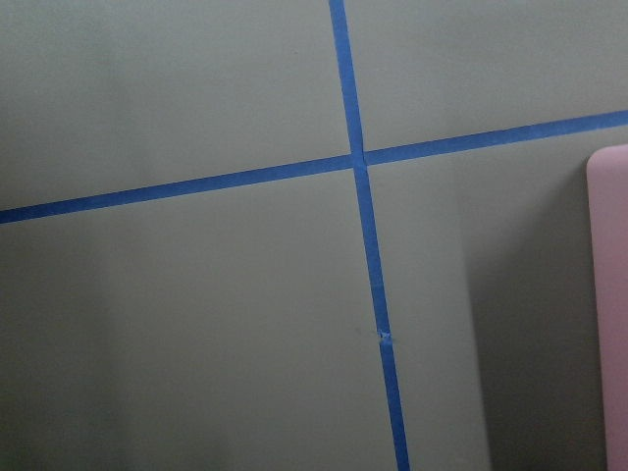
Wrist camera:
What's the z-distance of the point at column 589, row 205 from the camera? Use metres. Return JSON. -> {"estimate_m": 0.309}
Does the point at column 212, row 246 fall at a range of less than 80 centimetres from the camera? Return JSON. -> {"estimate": true}
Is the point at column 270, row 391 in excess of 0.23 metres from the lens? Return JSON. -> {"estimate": true}
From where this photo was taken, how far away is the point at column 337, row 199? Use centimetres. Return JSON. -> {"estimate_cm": 33.1}
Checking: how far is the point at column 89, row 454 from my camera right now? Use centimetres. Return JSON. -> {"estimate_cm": 39.6}
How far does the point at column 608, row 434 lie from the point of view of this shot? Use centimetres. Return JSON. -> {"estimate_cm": 33.1}
